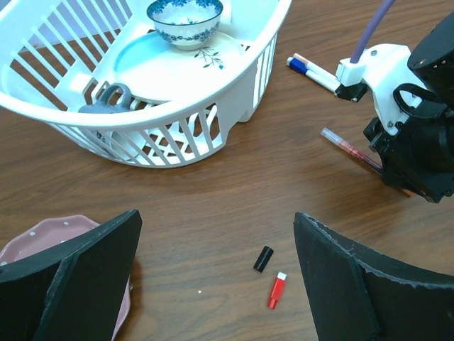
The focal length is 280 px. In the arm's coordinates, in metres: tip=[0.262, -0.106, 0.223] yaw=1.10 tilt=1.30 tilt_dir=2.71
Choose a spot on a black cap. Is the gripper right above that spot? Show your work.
Black cap: pixel (267, 252)
Going straight down, the gripper lands at: (243, 268)
Error right in the picture ≈ 0.029 m
Error up in the picture ≈ 0.018 m
Picture right, in the arm's axes = (cos(yaw), sin(yaw)) = (cos(1.10), sin(1.10)) = (0.454, 0.891)
Picture up, in the arm's axes = (-sin(yaw), cos(yaw)) = (-0.891, 0.454)
Move = error right × picture right + error up × picture up = 0.029 × (0.454, 0.891) + 0.018 × (-0.891, 0.454) = (-0.003, 0.034) m
Goal = tip + move = (0.262, -0.106) + (-0.003, 0.034) = (0.259, -0.072) m
Distance to move = √((-0.003)² + 0.034²) = 0.034 m
Lined up (within 0.02 m)? 0.034 ≥ 0.02, so no
